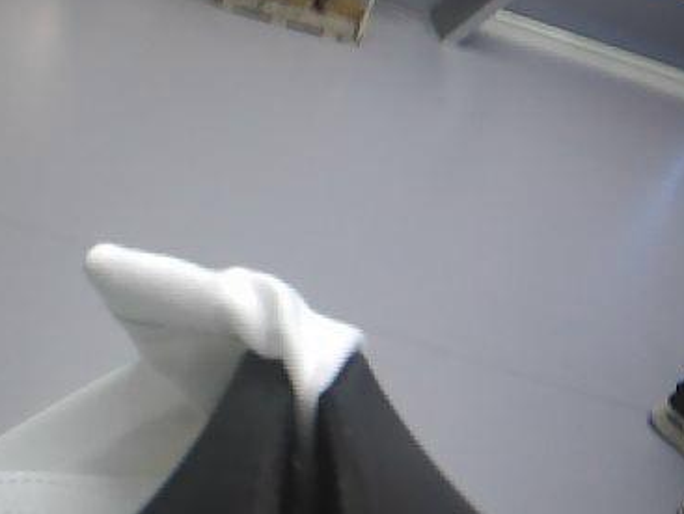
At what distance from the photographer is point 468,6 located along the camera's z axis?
4.861 m

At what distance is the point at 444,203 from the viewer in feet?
11.047

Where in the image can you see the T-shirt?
(194, 302)

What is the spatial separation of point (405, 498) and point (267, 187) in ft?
9.646

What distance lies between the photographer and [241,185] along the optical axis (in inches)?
116.40

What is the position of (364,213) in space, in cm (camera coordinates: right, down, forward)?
(7.5, -14.7, 308.7)

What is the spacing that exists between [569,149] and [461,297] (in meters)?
1.625

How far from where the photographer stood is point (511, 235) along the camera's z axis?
3359 millimetres

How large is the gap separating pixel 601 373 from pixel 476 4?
2.564 metres

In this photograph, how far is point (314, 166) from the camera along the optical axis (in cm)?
323.1

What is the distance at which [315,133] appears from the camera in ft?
11.374

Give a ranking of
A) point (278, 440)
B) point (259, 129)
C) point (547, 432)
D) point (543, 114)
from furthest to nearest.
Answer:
1. point (543, 114)
2. point (259, 129)
3. point (547, 432)
4. point (278, 440)

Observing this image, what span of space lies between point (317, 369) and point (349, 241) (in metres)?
2.798

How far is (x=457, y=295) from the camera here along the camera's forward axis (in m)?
2.888

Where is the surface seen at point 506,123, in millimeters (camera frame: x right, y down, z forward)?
(757, -618, 4272)

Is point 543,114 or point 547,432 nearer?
point 547,432

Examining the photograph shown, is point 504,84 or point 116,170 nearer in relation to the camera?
point 116,170

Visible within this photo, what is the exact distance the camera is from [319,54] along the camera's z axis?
4200 mm
